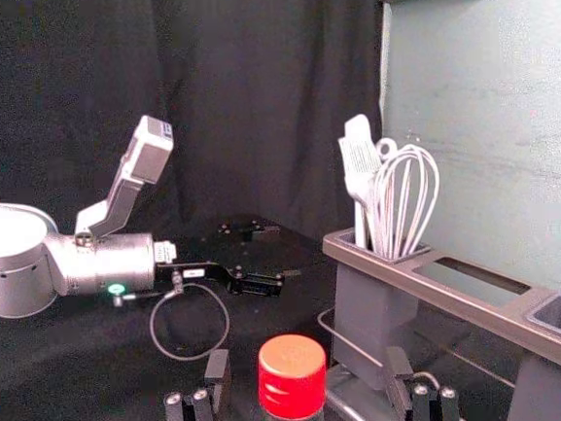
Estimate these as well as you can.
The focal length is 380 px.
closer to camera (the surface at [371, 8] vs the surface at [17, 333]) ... surface at [17, 333]
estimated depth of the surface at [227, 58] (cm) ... 79
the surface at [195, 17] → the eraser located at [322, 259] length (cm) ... No eraser visible
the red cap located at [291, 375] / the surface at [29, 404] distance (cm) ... 36
